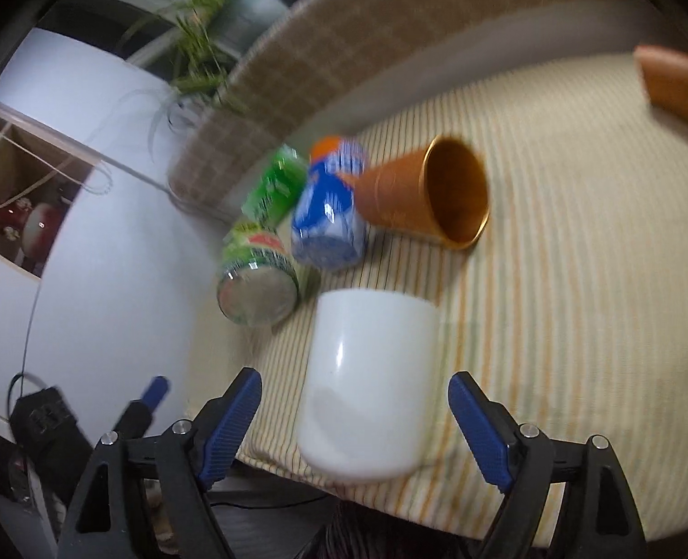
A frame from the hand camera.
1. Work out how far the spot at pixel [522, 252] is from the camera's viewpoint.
15.1 centimeters, roughly.
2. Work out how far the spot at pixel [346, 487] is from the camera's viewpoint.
16.5 centimeters, roughly.
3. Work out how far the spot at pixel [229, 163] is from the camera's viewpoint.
46.6 centimeters, roughly.
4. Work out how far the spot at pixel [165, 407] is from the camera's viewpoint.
46.7 centimeters, roughly.
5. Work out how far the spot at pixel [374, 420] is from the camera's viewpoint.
11.5 centimeters, roughly.
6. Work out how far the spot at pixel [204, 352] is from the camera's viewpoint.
44.4 centimeters, roughly.
